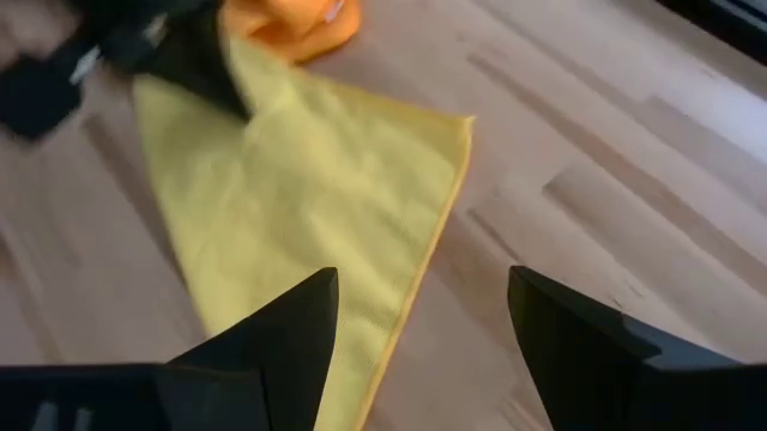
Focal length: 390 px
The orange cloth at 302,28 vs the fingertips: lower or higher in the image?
higher
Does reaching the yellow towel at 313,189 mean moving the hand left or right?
left
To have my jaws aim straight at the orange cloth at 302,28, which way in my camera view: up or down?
up
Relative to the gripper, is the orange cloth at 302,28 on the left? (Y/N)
Y
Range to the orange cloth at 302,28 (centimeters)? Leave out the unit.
30.7
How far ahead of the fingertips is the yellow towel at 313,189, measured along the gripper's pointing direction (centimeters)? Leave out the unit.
16.9
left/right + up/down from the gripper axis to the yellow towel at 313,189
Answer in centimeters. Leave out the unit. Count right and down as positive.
[-6.4, 2.3]
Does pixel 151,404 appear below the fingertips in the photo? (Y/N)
Y
